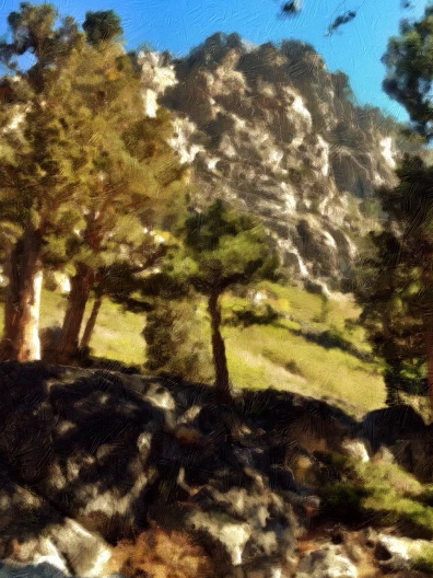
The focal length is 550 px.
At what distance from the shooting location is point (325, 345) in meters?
12.4

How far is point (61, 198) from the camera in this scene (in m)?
10.9

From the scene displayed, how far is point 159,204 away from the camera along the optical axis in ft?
36.1

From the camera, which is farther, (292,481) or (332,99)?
(292,481)

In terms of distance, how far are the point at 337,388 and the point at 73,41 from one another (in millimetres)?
10855

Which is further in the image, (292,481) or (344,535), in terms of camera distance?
(292,481)

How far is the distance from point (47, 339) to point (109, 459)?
5.51m

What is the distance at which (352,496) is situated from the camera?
10037mm

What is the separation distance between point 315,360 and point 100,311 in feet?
17.4

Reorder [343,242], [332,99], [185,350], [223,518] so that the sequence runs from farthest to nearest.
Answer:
[185,350] → [343,242] → [223,518] → [332,99]

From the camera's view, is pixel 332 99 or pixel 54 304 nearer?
pixel 332 99

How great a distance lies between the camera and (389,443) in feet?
50.5

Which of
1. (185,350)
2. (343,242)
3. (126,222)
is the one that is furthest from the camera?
(185,350)

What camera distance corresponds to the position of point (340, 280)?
9.71 metres

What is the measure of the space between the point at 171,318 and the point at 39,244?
132 inches

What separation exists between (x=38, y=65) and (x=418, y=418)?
13018mm

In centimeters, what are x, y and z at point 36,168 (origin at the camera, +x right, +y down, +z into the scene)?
(-341, -230, 1057)

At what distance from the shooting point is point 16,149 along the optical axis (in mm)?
10628

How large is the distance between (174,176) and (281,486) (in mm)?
5904

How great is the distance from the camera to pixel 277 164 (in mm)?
8283

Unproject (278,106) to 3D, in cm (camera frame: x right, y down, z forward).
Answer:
(85, -250, 745)

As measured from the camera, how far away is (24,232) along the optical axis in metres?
11.2

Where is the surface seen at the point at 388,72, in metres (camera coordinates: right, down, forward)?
(2.17, -2.73, 6.76)
